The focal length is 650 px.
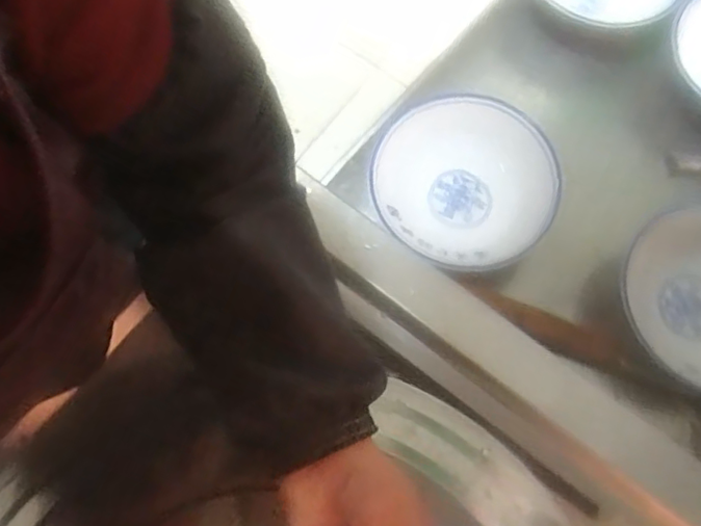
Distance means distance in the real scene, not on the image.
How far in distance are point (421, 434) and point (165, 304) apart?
219 mm

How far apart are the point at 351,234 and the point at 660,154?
1.400 feet

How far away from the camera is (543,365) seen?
1.747 ft

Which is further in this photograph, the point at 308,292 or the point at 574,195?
the point at 574,195

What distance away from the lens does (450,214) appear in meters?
0.75

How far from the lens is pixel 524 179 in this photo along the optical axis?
726 millimetres

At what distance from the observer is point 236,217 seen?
336 millimetres

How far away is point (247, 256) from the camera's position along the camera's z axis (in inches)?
13.50

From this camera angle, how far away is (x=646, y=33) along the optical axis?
0.78 meters

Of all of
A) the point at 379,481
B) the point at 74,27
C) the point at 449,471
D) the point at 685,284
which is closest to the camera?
the point at 74,27

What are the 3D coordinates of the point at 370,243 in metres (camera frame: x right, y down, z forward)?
(0.018, -0.017, 0.560)

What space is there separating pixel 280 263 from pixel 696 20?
2.358 ft

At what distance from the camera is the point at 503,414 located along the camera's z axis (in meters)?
0.53

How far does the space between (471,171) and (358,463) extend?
18.76 inches

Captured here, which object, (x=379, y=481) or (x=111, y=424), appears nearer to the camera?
(x=379, y=481)

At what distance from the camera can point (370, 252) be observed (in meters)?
0.56

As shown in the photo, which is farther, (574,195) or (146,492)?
(574,195)

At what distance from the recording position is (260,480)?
465 mm

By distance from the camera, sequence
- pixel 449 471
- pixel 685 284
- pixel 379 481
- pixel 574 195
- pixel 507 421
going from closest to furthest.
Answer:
pixel 379 481, pixel 449 471, pixel 507 421, pixel 685 284, pixel 574 195

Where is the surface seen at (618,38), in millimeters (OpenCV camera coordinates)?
(336, -281, 799)

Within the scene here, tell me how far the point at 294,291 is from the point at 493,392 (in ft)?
0.84

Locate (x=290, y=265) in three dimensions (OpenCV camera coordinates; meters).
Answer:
(-0.032, 0.001, 0.349)

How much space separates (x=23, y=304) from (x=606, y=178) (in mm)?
726
